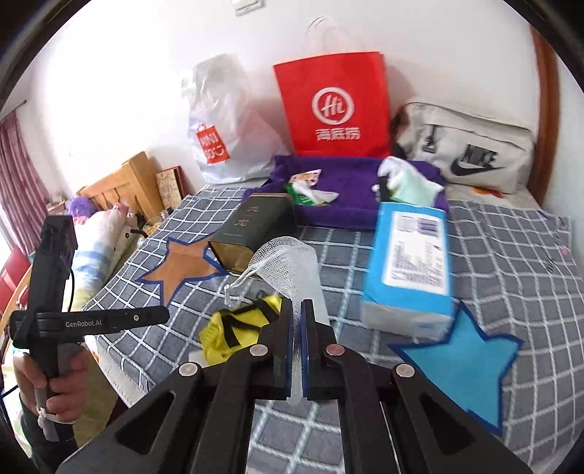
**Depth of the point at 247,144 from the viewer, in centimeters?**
Maybe 45.4 centimeters.

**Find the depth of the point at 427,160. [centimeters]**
About 38.9 centimeters from the camera.

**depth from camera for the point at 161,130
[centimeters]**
Around 69.4 centimeters.

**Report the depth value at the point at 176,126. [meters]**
About 0.666 meters from the camera.

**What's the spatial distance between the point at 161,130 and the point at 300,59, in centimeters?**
That's roughly 65.8 centimeters.

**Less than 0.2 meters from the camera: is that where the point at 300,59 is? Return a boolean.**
False

